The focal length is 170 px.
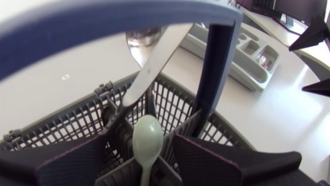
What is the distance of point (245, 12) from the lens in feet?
3.273

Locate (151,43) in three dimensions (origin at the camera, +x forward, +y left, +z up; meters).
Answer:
(0.166, 0.012, 0.050)

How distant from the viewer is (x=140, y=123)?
10.1 centimetres

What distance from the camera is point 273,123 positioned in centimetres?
29.7

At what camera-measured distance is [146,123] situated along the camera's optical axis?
0.332 feet

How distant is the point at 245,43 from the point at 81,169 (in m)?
0.507

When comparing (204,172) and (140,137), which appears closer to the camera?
(204,172)

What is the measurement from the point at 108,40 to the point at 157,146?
1.436 feet

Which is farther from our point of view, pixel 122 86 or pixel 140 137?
pixel 122 86

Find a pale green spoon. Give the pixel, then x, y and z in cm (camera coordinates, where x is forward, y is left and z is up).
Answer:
(146, 155), at (10.3, 1.1, -4.0)

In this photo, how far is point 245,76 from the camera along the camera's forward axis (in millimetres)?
342

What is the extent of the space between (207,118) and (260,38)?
0.519m

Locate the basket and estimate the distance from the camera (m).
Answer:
[56,124], 0.127 m

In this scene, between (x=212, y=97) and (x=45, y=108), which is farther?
(x=45, y=108)

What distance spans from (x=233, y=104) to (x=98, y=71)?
0.983 ft

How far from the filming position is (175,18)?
0.048 m

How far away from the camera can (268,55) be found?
1.641 feet

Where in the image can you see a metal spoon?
[153, 54]

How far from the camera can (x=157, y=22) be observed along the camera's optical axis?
0.143 feet

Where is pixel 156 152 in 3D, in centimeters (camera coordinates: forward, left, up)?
(10.5, 0.5, -3.9)
